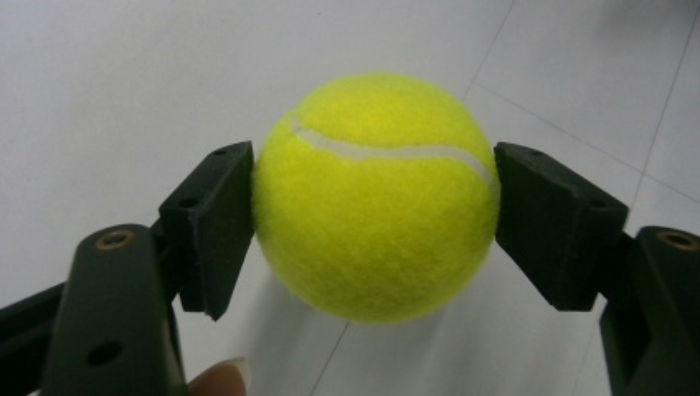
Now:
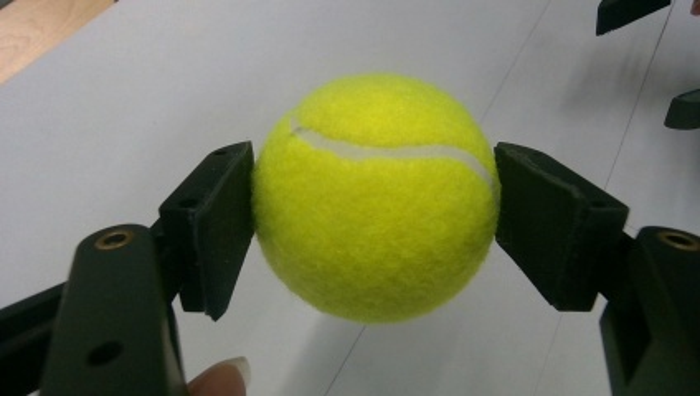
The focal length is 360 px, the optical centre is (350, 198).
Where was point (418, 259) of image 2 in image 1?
moved
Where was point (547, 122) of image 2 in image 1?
[577, 50]
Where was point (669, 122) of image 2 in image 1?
moved
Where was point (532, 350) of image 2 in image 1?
[559, 375]
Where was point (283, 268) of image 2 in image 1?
on the gripper
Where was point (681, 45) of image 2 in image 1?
out of view
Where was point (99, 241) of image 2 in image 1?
on the gripper
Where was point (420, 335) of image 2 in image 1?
[408, 366]
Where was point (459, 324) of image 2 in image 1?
[462, 345]
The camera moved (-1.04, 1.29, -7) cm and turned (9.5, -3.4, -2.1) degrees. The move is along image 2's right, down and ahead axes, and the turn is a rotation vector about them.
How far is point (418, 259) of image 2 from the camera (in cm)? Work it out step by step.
Same point in image 1: it moved, so can't triangulate
Depth ≈ 7.0 cm
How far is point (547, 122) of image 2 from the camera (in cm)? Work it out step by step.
Same point in image 1: (577, 50)
Lens distortion: small
With the camera's turn undone = (577, 50) rotated by (-9.5, 3.4, 2.1) degrees = (600, 120)
Parallax in x = 600 − 547 = 53 px
Pixels from centre = 600 − 350 = 250 px
Depth = (focal length × move right − pixels from centre × move ahead) / parallax = (360 × (-1.04) − 250 × (-7)) / 53 = (-374.4 − (-1750)) / 53 = 1375.6 / 53 = 26.0 cm
